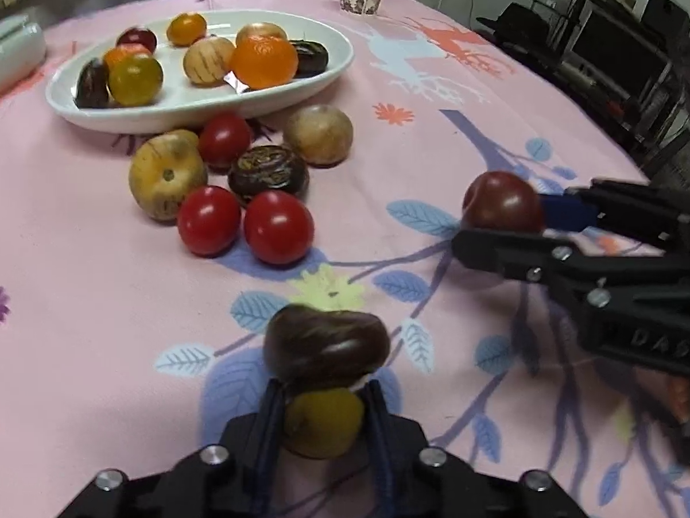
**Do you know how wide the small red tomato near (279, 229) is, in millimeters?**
29 mm

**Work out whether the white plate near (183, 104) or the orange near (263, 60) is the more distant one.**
the orange

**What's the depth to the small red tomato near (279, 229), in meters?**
0.140 m

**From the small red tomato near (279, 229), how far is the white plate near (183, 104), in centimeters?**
9.4 cm

